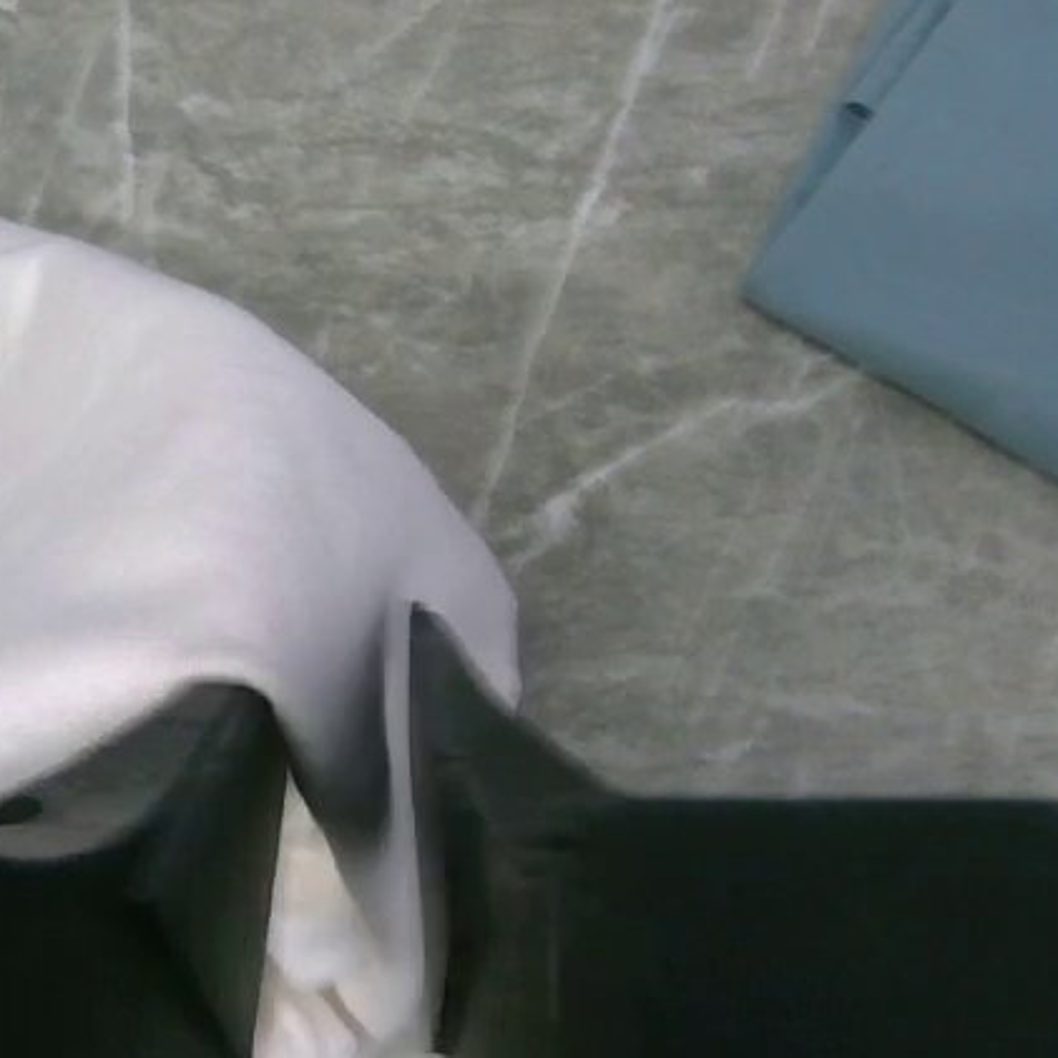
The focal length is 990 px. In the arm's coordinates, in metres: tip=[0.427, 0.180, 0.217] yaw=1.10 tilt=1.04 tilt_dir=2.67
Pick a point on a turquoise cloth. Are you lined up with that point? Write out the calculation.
Turquoise cloth: pixel (971, 232)
Going straight down, the gripper lands at: (369, 659)
Error right in the picture ≈ 0.215 m
Error up in the picture ≈ 0.152 m
Picture right, in the arm's axes = (cos(yaw), sin(yaw)) = (cos(1.10), sin(1.10)) = (0.454, 0.891)
Picture up, in the arm's axes = (-sin(yaw), cos(yaw)) = (-0.891, 0.454)
Move = error right × picture right + error up × picture up = 0.215 × (0.454, 0.891) + 0.152 × (-0.891, 0.454) = (-0.038, 0.261) m
Target = tip + move = (0.427, 0.180) + (-0.038, 0.261) = (0.389, 0.441) m
Length of the move = √((-0.038)² + 0.261²) = 0.264 m
Lined up (within 0.02 m)? 0.264 ≥ 0.02, so no
